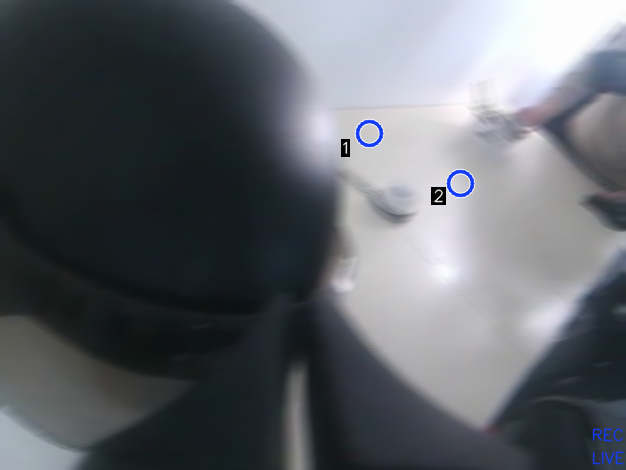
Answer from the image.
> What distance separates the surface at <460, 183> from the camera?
~1.16m
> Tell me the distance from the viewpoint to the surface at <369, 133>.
~1.13m
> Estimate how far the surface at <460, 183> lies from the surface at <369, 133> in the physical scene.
~0.24m
